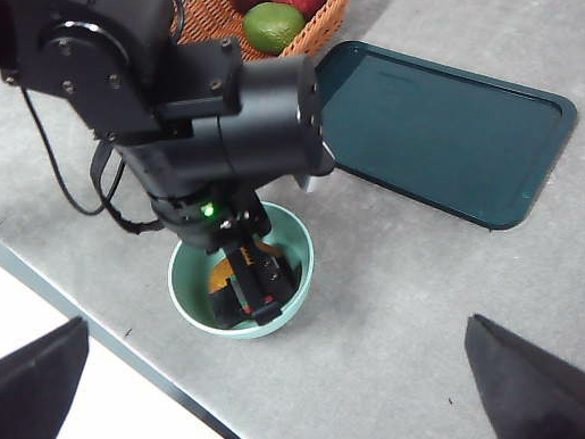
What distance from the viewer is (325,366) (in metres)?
0.41

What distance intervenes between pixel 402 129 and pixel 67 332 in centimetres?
45.2

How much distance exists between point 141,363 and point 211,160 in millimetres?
250

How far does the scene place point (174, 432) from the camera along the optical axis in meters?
0.40

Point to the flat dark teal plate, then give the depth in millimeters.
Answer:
(437, 131), 508 millimeters

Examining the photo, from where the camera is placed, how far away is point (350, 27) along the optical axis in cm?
62.0

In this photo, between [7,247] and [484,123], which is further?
[7,247]

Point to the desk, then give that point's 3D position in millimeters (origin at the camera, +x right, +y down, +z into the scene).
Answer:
(416, 313), at (100, 76, 420)

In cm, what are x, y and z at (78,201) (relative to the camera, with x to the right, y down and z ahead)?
(-23.2, -1.9, 55.2)

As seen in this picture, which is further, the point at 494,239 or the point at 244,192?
the point at 494,239

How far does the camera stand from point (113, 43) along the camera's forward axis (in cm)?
21.7

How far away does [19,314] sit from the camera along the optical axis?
48.8 cm

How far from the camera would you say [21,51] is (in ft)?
0.72

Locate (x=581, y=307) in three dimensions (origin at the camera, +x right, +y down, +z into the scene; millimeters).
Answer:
(218, 67, 399)

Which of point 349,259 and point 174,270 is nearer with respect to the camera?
point 174,270

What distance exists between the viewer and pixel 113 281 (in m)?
0.49

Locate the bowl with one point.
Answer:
(184, 289)

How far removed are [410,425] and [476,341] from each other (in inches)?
11.35

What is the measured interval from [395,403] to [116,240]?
0.31 metres

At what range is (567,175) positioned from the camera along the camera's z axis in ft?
1.51
